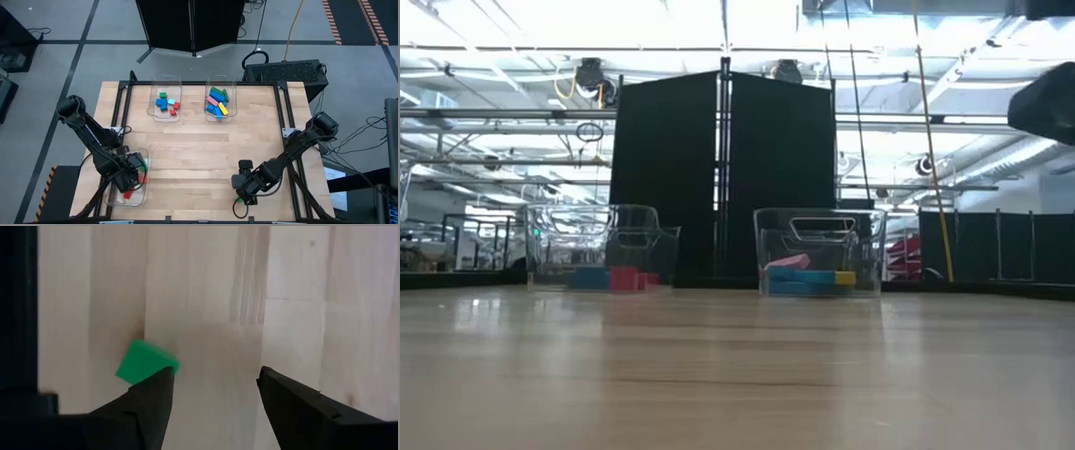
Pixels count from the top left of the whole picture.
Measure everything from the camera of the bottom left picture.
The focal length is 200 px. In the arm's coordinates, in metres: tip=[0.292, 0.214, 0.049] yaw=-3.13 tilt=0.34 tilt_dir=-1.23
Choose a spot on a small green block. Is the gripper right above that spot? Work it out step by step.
Small green block: pixel (144, 361)
Spot straight below the gripper: (221, 360)
Offset right in the image: about -0.052 m
Offset up in the image: about 0.002 m
Image right, in the arm's axes = (cos(yaw), sin(yaw)) = (cos(-3.13), sin(-3.13)) = (-1.000, -0.012)
Image up, in the arm's axes = (-sin(yaw), cos(yaw)) = (0.012, -1.000)
Move = offset right * image right + offset up * image up = -0.052 * (-1.000, -0.012) + 0.002 * (0.012, -1.000) = (0.052, -0.001) m
New position = tip + move = (0.292, 0.214) + (0.052, -0.001) = (0.344, 0.213) m
Distance to move = sqrt(0.052^2 + (-0.001)^2) = 0.052 m
Lined up (within 0.02 m)? 0.052 >= 0.02, so no
